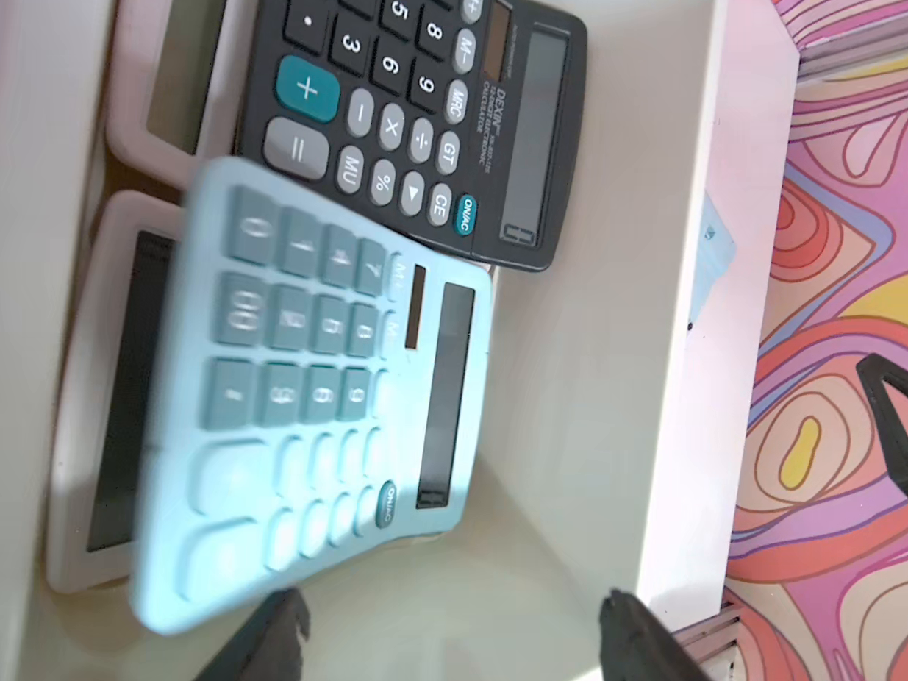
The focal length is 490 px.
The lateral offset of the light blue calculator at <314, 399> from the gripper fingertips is 0.041 metres to the left.
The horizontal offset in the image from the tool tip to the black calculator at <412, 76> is 0.015 metres to the left.
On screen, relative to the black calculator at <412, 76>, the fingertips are lower.
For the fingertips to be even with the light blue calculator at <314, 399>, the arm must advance 0.065 metres.
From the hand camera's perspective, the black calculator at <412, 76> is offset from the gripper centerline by 0.088 metres up.
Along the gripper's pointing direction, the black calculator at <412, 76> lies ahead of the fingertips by 0.165 metres.
